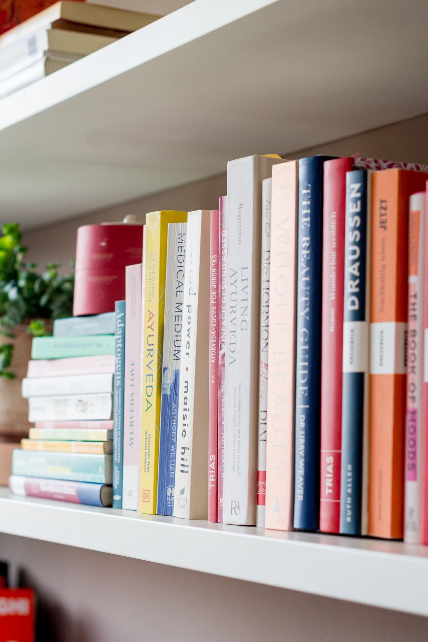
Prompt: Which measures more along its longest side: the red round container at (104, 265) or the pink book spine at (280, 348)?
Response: pink book spine

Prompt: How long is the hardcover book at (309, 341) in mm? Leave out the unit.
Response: 241

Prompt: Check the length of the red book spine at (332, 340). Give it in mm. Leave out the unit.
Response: 236

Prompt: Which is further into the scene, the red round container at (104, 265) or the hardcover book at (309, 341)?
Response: red round container

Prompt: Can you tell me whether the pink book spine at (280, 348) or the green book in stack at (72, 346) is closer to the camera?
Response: pink book spine

